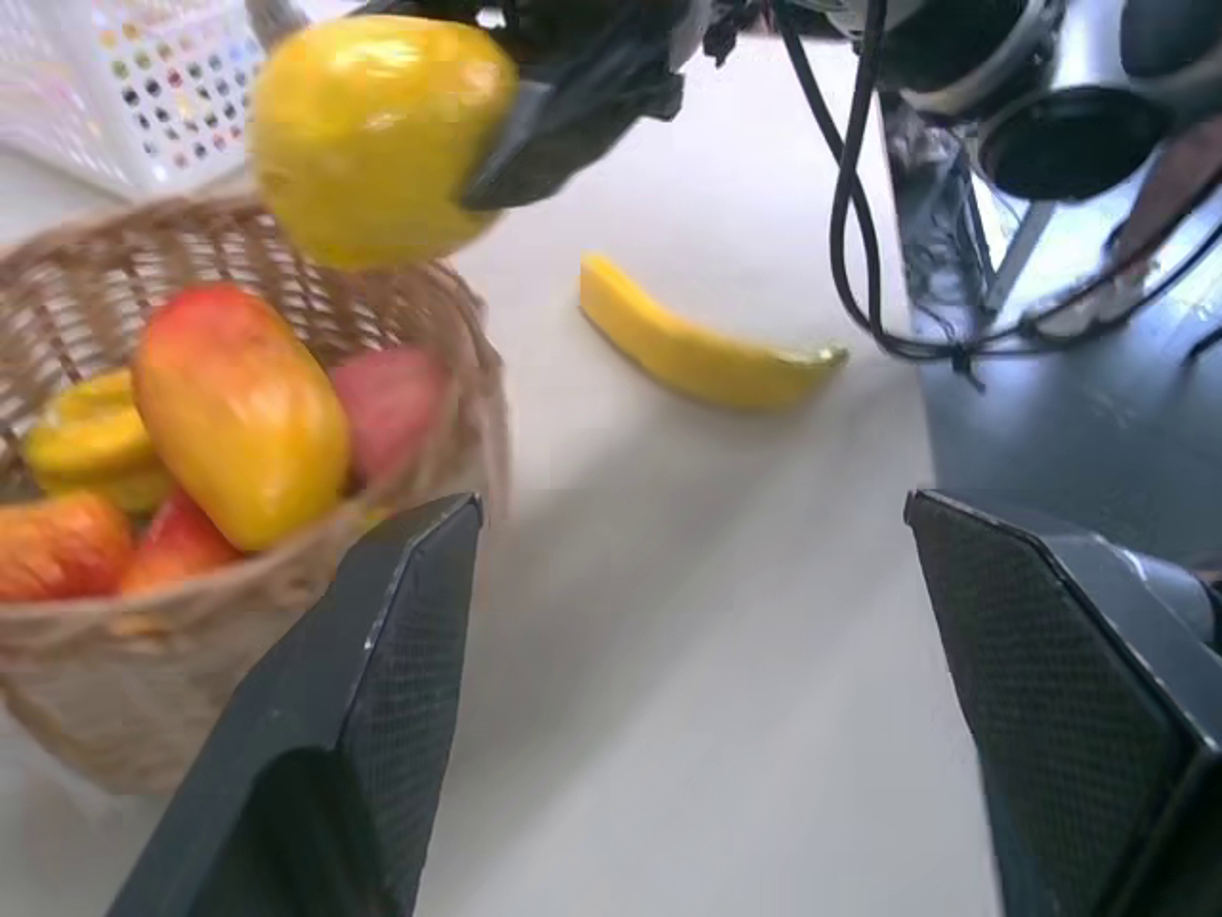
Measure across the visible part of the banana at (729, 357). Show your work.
Physical size ≈ 12.7 cm
Opposite edges: (581, 301), (814, 390)
Apparent size = √((814 − 581)² + (390 − 301)²) = 249 px
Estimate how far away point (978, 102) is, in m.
0.287
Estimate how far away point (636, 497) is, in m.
0.318
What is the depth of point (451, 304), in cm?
26.6
